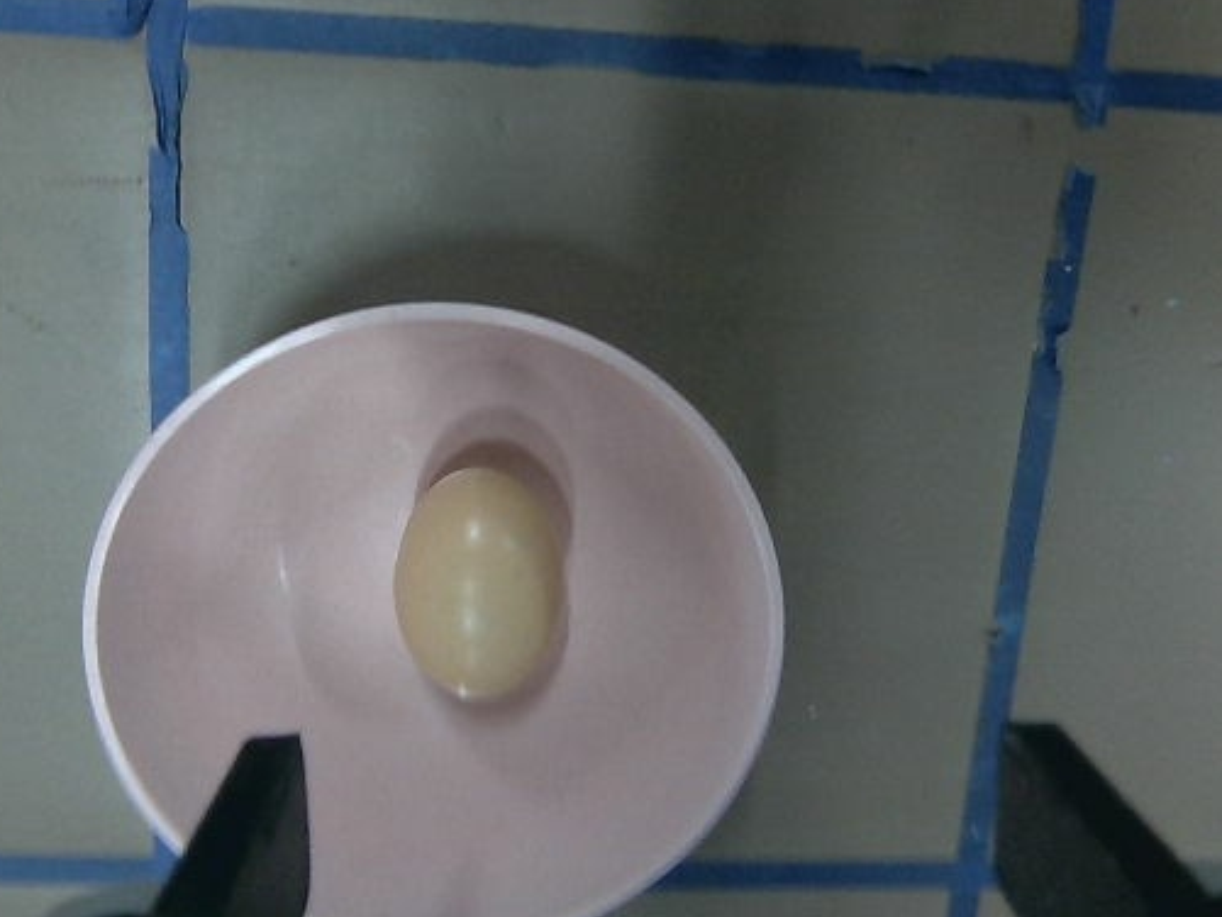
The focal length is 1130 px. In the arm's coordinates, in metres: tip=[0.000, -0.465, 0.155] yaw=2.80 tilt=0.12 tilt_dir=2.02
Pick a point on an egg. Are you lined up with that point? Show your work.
Egg: at (481, 557)
Going straight down, the gripper lands at: (560, 470)
Error right in the picture ≈ -0.022 m
Error up in the picture ≈ -0.013 m
Picture right, in the arm's axes = (cos(yaw), sin(yaw)) = (cos(2.80), sin(2.80)) = (-0.942, 0.335)
Picture up, in the arm's axes = (-sin(yaw), cos(yaw)) = (-0.335, -0.942)
Move = error right * picture right + error up * picture up = -0.022 * (-0.942, 0.335) + (-0.013) * (-0.335, -0.942) = (0.025, 0.005) m
Goal = tip + move = (0.000, -0.465) + (0.025, 0.005) = (0.025, -0.460) m
Length of the move = sqrt(0.025^2 + 0.005^2) = 0.025 m
Lined up (within 0.02 m)? 0.025 >= 0.02, so no
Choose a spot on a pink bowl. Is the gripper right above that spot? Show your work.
Pink bowl: at (237, 613)
Going straight down, the gripper lands at: (560, 470)
Error right in the picture ≈ -0.084 m
Error up in the picture ≈ -0.031 m
Picture right, in the arm's axes = (cos(yaw), sin(yaw)) = (cos(2.80), sin(2.80)) = (-0.942, 0.335)
Picture up, in the arm's axes = (-sin(yaw), cos(yaw)) = (-0.335, -0.942)
Move = error right * picture right + error up * picture up = -0.084 * (-0.942, 0.335) + (-0.031) * (-0.335, -0.942) = (0.090, 0.001) m
Goal = tip + move = (0.000, -0.465) + (0.090, 0.001) = (0.090, -0.464) m
Length of the move = sqrt(0.090^2 + 0.001^2) = 0.090 m
Lined up (within 0.02 m)? 0.090 >= 0.02, so no
